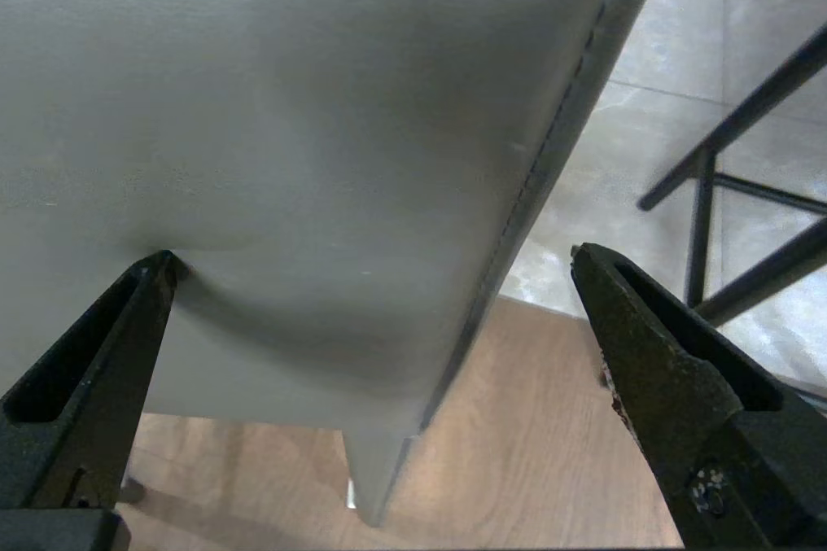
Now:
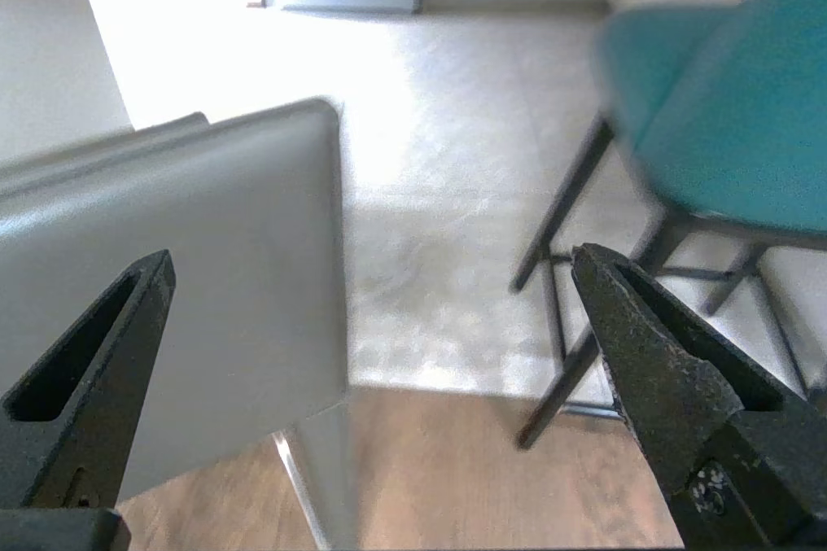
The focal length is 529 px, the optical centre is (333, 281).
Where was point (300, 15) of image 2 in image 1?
out of view
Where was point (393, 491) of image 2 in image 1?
[451, 396]
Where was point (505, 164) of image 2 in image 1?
[673, 51]
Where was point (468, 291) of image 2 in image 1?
[587, 197]
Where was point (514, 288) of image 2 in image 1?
[643, 205]
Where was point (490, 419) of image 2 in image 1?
[577, 346]
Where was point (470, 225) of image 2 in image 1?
[609, 120]
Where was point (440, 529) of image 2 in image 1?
[494, 447]
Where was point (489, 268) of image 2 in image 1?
[616, 177]
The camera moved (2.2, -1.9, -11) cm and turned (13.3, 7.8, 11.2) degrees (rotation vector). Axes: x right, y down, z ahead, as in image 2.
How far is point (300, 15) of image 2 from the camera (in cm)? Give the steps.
In image 1: out of view, so can't triangulate
Depth ≈ 213.5 cm
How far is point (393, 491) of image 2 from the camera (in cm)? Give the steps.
In image 1: (451, 396)
Lens distortion: small
With the camera's turn undone = (451, 396) rotated by (-13.3, -7.8, -11.2) degrees = (417, 508)
Disparity in x = 417 - 393 = 24 px
Pixels from centre = 417 - 333 = 84 px
Depth = (focal length · move right - pixels from centre · move ahead) / disparity = (529 · 2.2 - 84 · (-11)) / 24 = (1163.8 - (-924)) / 24 = 2087.8 / 24 = 87.0 cm
